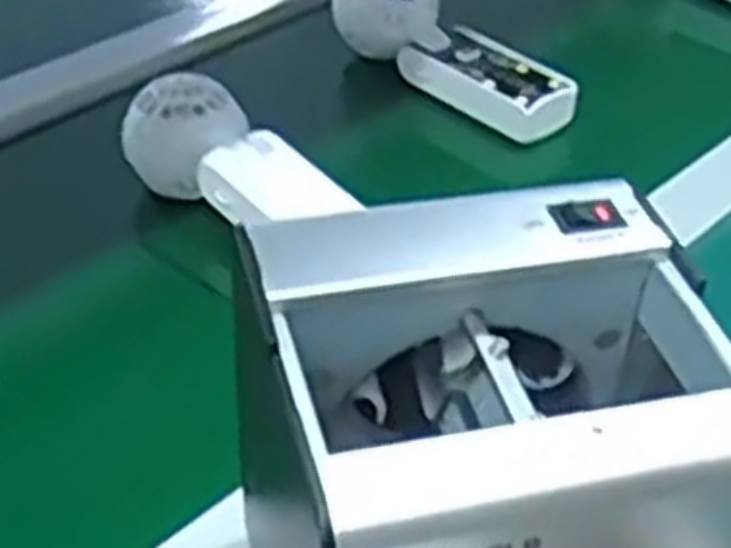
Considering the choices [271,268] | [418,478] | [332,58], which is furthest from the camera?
[332,58]

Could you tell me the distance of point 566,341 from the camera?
36.9 centimetres

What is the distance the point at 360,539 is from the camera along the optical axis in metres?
0.268

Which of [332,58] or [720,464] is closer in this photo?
[720,464]

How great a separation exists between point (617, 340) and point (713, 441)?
80 millimetres

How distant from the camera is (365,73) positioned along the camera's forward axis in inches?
29.49

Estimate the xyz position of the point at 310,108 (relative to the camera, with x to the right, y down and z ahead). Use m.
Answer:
(-0.033, -0.101, 0.750)

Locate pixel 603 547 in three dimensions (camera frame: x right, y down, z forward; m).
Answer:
(0.061, 0.070, 0.302)

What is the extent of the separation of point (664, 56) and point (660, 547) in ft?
1.969

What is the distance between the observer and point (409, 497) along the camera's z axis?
0.272 m

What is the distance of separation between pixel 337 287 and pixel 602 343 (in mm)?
93

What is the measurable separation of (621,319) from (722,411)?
0.071 m

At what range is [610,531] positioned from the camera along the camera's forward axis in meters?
0.300

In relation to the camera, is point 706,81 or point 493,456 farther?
point 706,81

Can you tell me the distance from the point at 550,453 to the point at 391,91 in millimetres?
479

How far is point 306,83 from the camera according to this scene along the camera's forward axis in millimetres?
757

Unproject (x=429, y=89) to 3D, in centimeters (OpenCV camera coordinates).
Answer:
(3.8, -10.8, 71.7)

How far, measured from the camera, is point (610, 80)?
2.888 ft

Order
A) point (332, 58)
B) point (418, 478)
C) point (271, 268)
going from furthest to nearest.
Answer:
point (332, 58)
point (271, 268)
point (418, 478)

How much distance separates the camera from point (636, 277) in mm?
356

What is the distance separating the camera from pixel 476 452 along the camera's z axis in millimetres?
283

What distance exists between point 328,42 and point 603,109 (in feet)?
0.739

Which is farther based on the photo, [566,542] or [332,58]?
[332,58]
